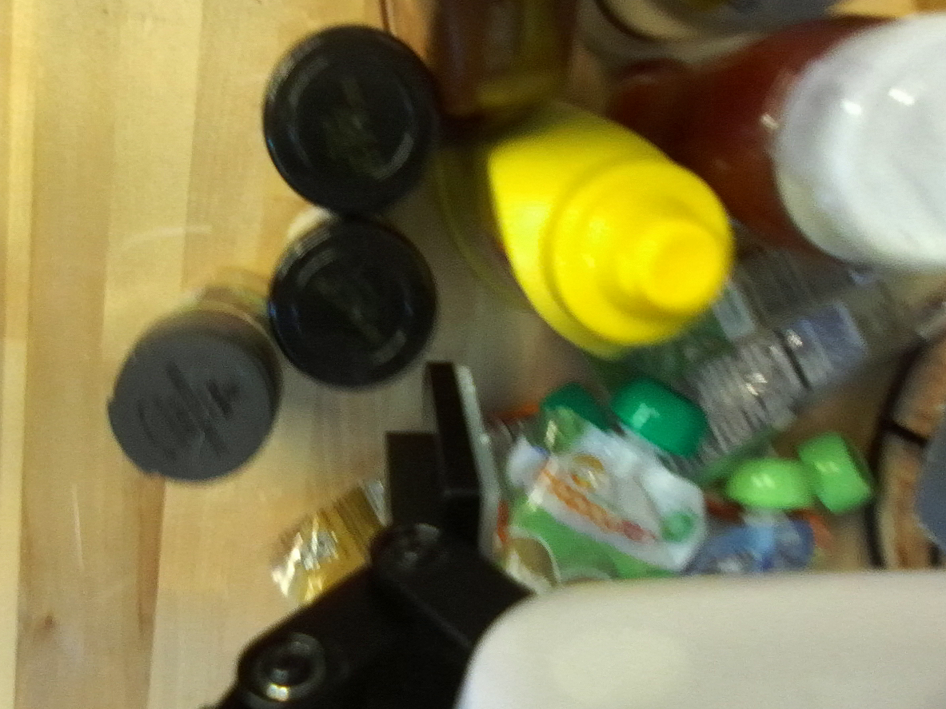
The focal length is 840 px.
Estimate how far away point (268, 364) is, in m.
0.221
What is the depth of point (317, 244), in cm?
21.4
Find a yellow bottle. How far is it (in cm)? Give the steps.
Location: (606, 230)
Edge pixels: (524, 295), (650, 144)
Apparent span = sqrt((650 - 524)^2 + (295 - 144)^2) = 197 px
Physical span: about 4.5 cm
Depth = focal length * physical span / apparent span = 840 * 4.5 / 197 = 19.2 cm
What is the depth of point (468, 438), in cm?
13.9
